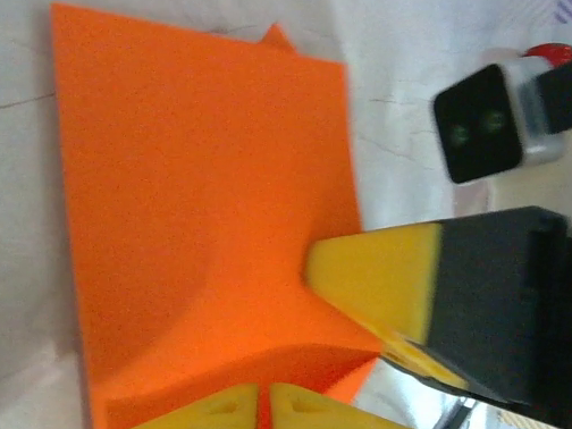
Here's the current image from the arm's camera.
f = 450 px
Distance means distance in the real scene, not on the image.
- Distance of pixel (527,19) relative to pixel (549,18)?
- 94 millimeters.
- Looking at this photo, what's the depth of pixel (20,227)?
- 87 millimeters.
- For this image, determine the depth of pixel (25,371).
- 91 millimeters.
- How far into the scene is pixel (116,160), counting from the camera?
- 99 millimeters.
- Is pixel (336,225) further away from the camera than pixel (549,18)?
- Nope.
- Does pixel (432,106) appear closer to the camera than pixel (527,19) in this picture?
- Yep.
